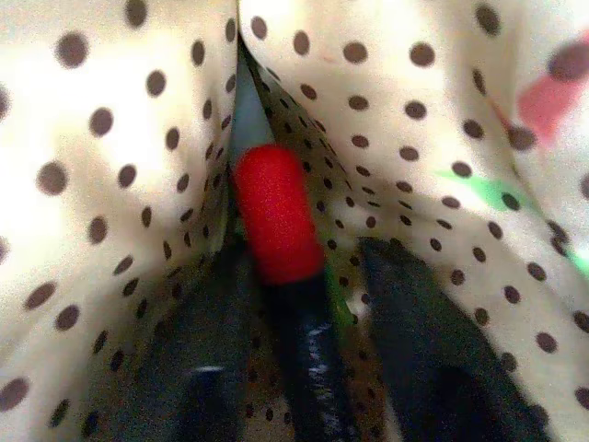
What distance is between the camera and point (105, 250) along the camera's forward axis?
68 mm

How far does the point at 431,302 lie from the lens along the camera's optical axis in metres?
0.072

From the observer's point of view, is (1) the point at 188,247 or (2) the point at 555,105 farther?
(1) the point at 188,247

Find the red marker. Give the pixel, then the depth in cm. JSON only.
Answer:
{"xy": [274, 216], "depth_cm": 8.8}

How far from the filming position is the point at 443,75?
69mm

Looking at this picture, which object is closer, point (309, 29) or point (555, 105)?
point (555, 105)

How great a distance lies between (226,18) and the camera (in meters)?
0.079

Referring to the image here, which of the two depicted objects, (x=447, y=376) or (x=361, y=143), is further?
(x=361, y=143)

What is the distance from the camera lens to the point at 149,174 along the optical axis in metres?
0.071

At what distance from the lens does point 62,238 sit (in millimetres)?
60

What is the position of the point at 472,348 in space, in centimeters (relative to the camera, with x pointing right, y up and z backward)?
(3.2, -2.2, -6.4)

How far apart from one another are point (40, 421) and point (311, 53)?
0.088m

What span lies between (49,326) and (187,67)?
0.178 feet

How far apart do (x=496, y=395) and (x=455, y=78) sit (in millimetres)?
56

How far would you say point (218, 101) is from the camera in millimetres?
86

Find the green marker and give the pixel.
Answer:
(339, 308)

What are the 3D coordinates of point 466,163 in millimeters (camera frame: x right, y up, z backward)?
(39, 13, -79)

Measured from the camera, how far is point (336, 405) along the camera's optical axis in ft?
0.316

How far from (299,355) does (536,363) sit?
0.179ft
